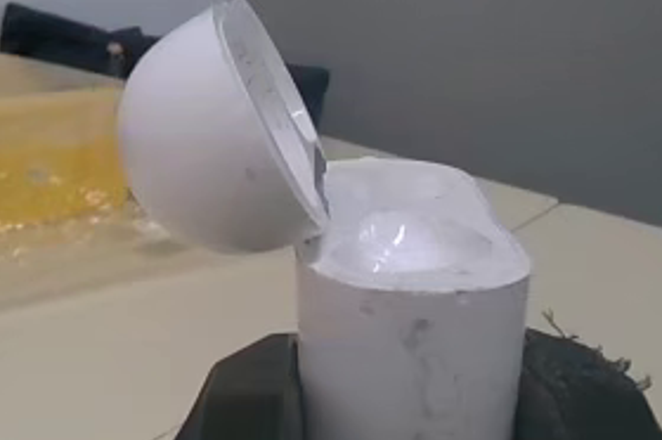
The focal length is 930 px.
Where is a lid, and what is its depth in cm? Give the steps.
Pixel: (223, 164)
Edges: (164, 38), (269, 250)
Size in the image = √((269 - 164)² + (250 - 38)²) = 237 px
Physical size ≈ 2.0 cm
Depth = focal length × physical size / size in the image = 930 × 2.0 / 237 = 7.8 cm
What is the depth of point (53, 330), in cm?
43.9
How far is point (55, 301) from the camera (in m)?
0.469
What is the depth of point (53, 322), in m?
0.445
